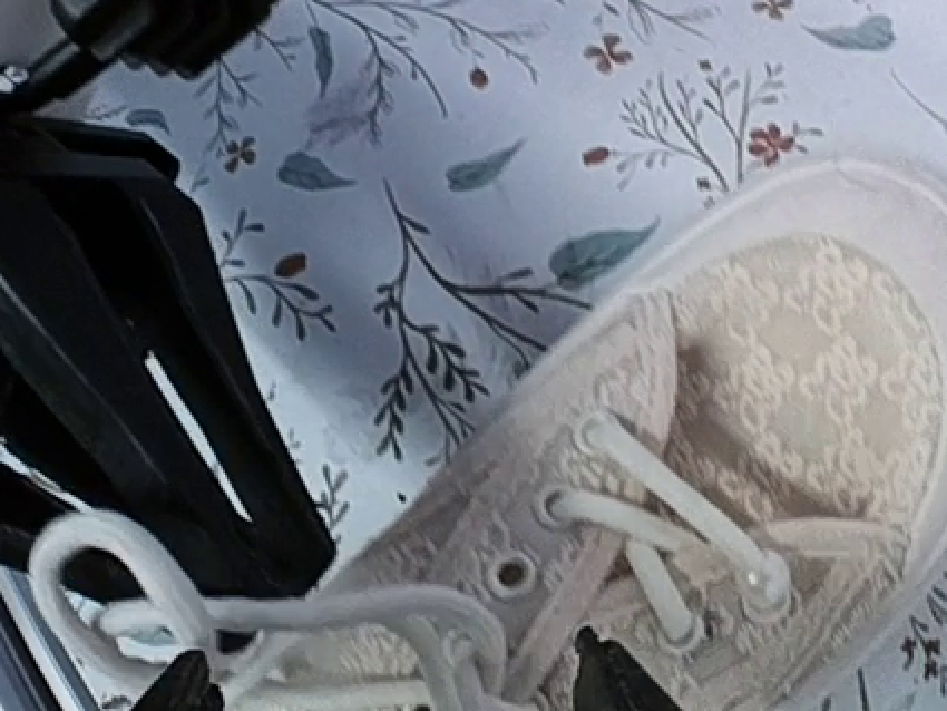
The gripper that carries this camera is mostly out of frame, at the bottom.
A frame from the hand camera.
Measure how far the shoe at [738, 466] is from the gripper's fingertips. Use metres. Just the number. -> 0.083
